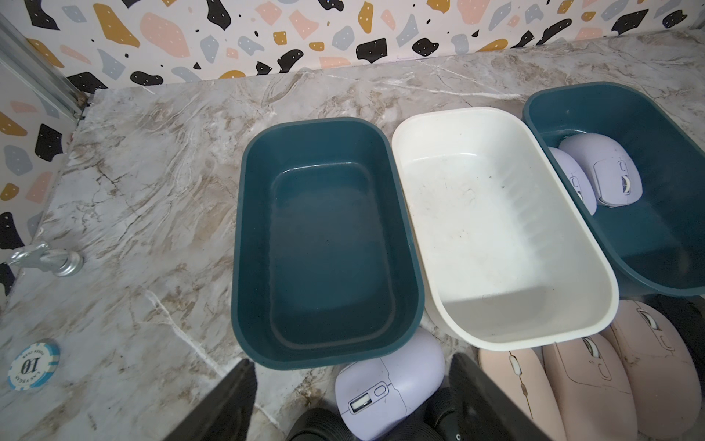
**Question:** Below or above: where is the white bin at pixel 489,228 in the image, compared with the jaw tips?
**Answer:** Above

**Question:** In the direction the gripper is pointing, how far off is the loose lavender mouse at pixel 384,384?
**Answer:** 68 mm

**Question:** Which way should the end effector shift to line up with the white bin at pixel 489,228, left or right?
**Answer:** Right

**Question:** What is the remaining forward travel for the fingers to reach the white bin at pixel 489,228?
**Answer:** 207 mm

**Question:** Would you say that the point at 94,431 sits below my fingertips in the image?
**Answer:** Yes

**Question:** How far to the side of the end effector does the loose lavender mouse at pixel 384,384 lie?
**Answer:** Right: 31 mm

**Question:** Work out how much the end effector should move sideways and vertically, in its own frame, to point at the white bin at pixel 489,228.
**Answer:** Right: 172 mm / down: 47 mm

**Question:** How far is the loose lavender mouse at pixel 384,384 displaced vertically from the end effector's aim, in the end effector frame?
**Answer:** Down: 115 mm

